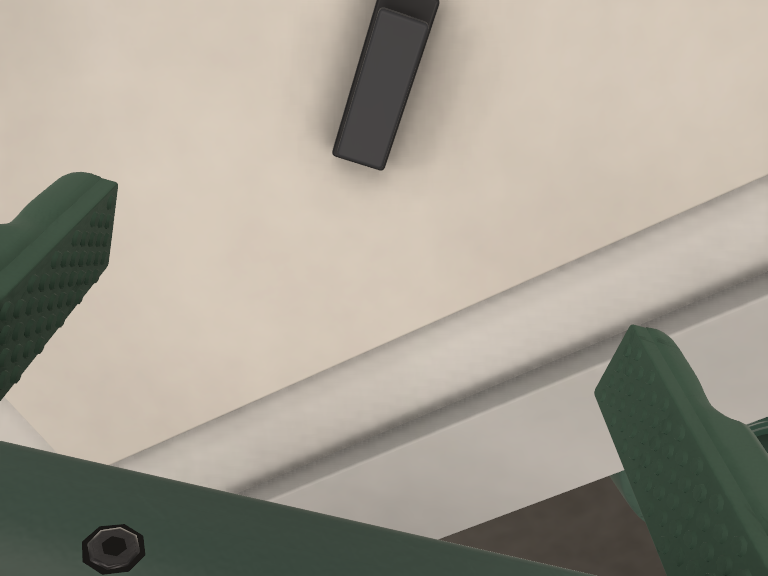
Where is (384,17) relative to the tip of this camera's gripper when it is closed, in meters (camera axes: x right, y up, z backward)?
(0.002, 0.113, -0.141)

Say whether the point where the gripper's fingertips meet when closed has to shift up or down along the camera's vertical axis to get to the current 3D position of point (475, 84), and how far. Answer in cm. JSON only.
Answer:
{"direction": "up", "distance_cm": 9.6}

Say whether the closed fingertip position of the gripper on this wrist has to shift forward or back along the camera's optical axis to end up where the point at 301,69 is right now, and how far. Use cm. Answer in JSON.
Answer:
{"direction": "forward", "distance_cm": 17.4}

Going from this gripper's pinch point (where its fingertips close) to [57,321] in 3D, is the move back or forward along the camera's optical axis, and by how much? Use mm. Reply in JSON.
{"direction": "back", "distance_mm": 27}

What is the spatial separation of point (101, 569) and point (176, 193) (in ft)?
1.048

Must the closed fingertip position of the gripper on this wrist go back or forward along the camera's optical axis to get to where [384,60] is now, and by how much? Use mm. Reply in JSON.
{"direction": "forward", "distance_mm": 149}

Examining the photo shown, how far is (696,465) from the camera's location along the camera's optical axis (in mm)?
118

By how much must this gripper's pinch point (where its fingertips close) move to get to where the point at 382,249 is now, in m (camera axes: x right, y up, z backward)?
(0.001, 0.021, -0.215)

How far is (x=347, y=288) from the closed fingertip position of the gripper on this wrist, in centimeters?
22.7

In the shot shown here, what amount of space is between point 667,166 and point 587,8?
87mm

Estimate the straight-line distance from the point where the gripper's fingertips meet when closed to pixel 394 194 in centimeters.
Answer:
20.7

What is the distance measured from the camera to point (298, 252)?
14.54 inches

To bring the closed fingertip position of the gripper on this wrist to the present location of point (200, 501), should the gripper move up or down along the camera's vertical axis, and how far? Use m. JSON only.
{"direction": "down", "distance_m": 0.017}

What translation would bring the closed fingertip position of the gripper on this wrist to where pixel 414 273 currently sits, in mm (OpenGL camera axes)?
(18, 9, -222)

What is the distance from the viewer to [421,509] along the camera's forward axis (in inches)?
17.42

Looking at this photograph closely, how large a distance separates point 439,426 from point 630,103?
0.675 ft

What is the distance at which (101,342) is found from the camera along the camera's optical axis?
1.298 ft

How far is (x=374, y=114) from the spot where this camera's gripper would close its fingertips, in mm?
177

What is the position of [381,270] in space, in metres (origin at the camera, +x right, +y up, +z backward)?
(-0.001, 0.009, -0.374)

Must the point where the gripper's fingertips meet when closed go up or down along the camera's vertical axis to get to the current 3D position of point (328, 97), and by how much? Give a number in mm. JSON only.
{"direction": "up", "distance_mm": 91}
